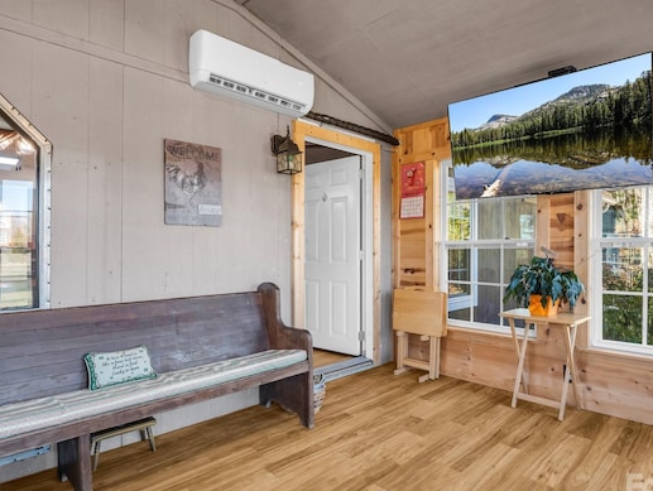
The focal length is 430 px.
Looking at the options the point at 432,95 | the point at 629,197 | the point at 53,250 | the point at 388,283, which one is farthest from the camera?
the point at 388,283

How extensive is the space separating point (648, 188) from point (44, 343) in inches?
152

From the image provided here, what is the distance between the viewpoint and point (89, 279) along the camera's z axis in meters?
2.57

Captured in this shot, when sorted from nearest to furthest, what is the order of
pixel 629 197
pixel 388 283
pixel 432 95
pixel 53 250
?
pixel 53 250 < pixel 629 197 < pixel 432 95 < pixel 388 283

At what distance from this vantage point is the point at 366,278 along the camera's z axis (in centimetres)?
422

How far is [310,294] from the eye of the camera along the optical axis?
477 centimetres

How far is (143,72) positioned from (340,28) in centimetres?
146

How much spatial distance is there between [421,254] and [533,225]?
3.59 feet

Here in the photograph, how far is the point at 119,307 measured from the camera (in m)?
2.60

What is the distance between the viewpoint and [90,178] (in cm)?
258

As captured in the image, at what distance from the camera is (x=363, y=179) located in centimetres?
424

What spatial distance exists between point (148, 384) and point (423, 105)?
10.3 ft

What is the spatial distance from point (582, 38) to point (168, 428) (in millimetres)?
3727

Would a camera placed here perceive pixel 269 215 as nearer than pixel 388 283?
Yes

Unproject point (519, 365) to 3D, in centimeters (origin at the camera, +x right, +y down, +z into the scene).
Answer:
(142, 88, 306)

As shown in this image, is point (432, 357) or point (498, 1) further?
point (432, 357)

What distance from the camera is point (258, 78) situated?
10.1 ft

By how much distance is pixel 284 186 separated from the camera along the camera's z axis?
3.47 meters

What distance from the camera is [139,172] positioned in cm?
276

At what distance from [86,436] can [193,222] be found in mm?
1409

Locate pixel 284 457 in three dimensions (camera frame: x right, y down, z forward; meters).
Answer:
(-0.23, 1.21, 2.46)

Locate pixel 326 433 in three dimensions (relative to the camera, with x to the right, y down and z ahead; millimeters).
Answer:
(6, 1205, 2747)

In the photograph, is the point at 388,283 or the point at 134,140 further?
the point at 388,283
